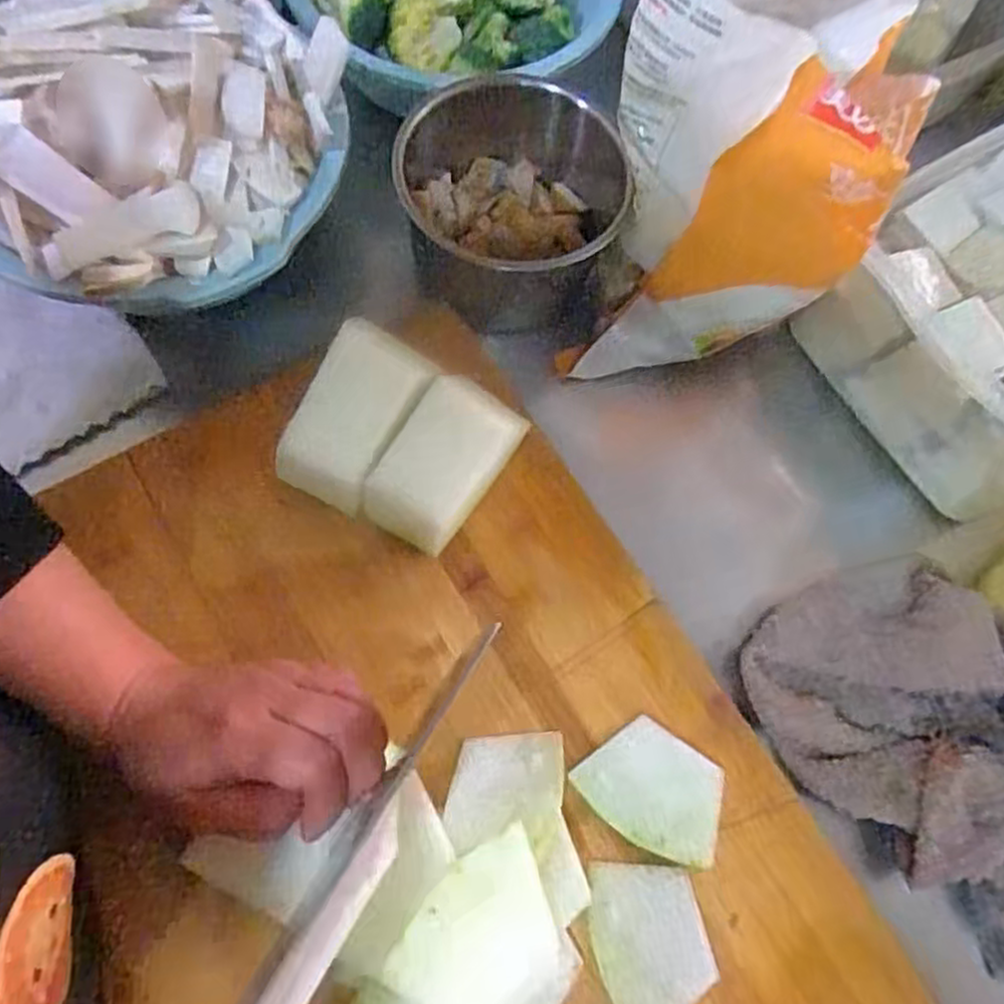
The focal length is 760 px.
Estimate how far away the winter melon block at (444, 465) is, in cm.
39.8
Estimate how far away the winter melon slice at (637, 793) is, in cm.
36.9
